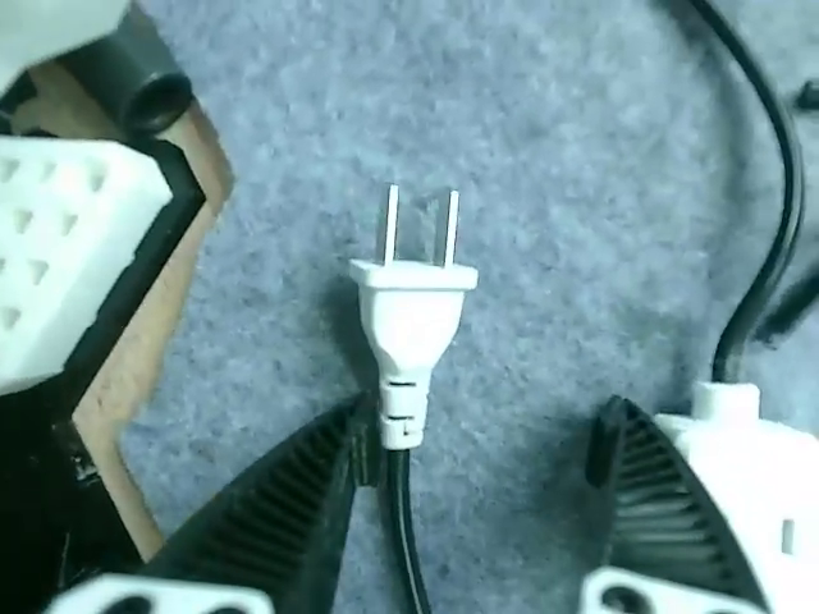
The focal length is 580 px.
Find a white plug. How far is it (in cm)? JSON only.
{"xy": [411, 299], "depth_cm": 11.2}
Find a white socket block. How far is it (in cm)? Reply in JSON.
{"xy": [81, 201], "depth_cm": 11.1}
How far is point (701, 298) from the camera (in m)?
0.117
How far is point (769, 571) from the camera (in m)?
0.110
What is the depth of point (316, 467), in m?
0.101
